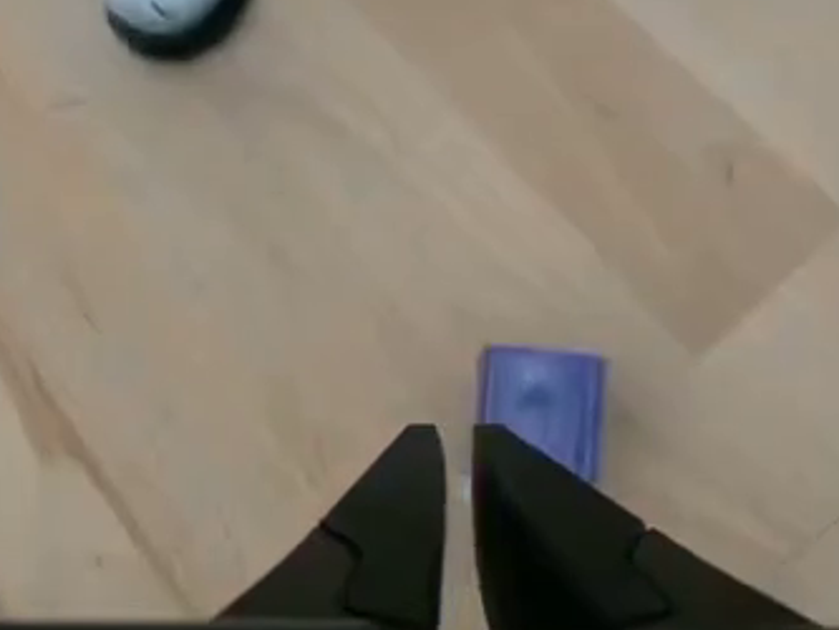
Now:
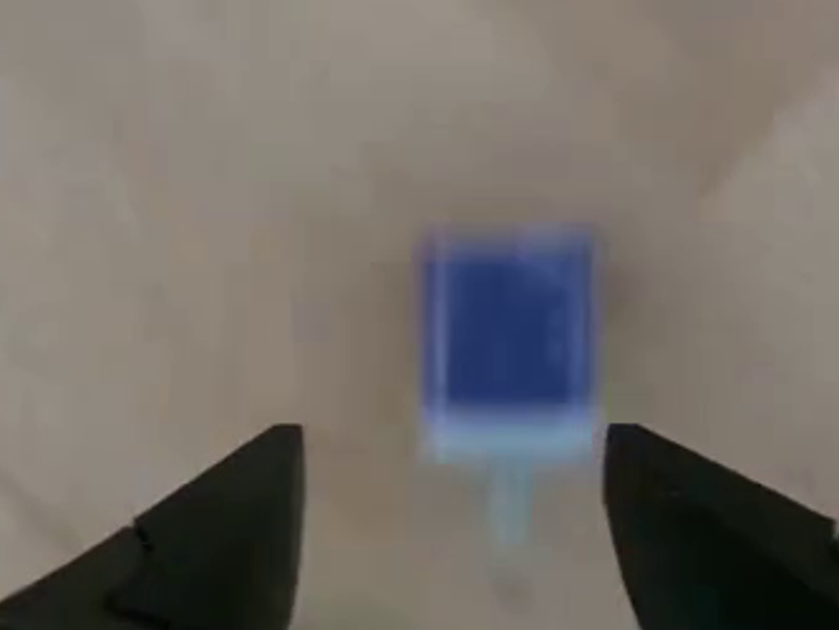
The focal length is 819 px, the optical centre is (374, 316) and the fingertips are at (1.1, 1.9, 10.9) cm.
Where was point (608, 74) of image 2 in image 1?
[630, 259]
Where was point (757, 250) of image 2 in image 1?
[736, 398]
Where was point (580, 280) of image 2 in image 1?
[595, 381]
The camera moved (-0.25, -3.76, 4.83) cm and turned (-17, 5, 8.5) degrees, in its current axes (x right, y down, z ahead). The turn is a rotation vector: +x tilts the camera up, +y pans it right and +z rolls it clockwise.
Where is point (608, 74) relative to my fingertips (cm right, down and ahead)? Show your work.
In image 1: (630, 259)
Lens distortion: small
With the camera's turn undone = (630, 259) rotated by (17, -5, -8.5) degrees = (539, -28)
Parallax in y = -28 − 74 = -102 px
Pixels from centre = -28 − 316 = -344 px
Depth = (focal length × move down − pixels from centre × move ahead) ÷ parallax = (819 × (-3.76) − (-344) × 4.83) ÷ (-102) = (-3079.44 − (-1661.52)) ÷ (-102) = -1417.92 ÷ (-102) = 13.9 cm
Right of the camera = (x − centre x) × depth ÷ focal length = (608 − 374) × 13.9 ÷ 819 = 4.0 cm
Down from the camera = (y − centre y) × depth ÷ focal length = (74 − 316) × 13.9 ÷ 819 = -4.1 cm
Offset = (right, down, depth) − fingertips = (4.0, -4.1, 13.9) − (1.1, 1.9, 10.9) = (2.9, -6.0, 3.0) cm
Would the fingertips close on that exact spot? no
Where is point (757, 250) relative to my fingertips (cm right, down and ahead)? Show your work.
In image 1: (736, 398)
Lens distortion: small
With the camera's turn undone = (736, 398) rotated by (17, -5, -8.5) degrees = (651, 105)
Parallax in y = 105 − 250 = -145 px
Pixels from centre = 105 − 316 = -211 px
Depth = (focal length × move down − pixels from centre × move ahead) ÷ parallax = (819 × (-3.76) − (-211) × 4.83) ÷ (-145) = (-3079.44 − (-1019.13)) ÷ (-145) = -2060.31 ÷ (-145) = 14.2 cm
Right of the camera = (x − centre x) × depth ÷ focal length = (757 − 374) × 14.2 ÷ 819 = 6.6 cm
Down from the camera = (y − centre y) × depth ÷ focal length = (250 − 316) × 14.2 ÷ 819 = -1.1 cm
Offset = (right, down, depth) − fingertips = (6.6, -1.1, 14.2) − (1.1, 1.9, 10.9) = (5.5, -3.0, 3.3) cm
Would the fingertips close on that exact spot? no
